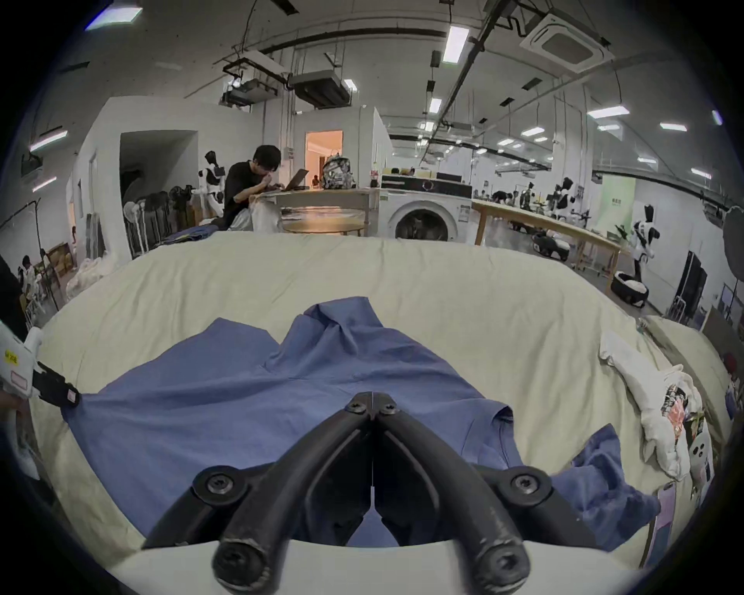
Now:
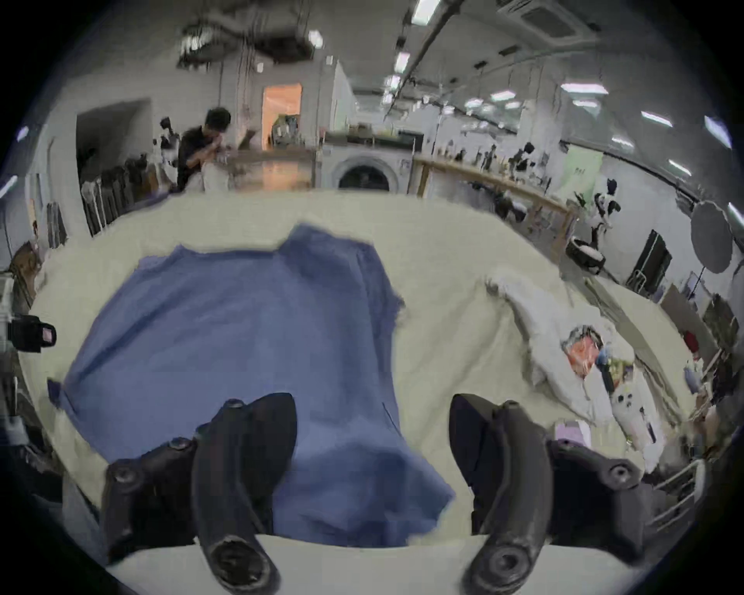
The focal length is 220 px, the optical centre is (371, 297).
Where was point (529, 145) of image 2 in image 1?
[567, 181]
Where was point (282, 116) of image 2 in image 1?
[330, 158]
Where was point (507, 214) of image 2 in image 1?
[551, 254]
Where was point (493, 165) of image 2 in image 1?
[531, 204]
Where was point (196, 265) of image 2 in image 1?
[257, 334]
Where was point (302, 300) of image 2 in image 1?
[431, 406]
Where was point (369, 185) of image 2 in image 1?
[424, 229]
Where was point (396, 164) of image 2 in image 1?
[455, 210]
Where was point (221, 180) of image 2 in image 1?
[270, 220]
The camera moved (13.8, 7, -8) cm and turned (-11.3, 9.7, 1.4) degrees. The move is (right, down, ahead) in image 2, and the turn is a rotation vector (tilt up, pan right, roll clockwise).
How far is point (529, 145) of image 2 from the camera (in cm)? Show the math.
In image 1: (567, 181)
Lens distortion: too large to triangulate
Depth by eye ≈ 264.9 cm
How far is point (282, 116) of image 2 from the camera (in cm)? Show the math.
In image 1: (330, 158)
Lens distortion: too large to triangulate
Depth by eye ≈ 120.8 cm
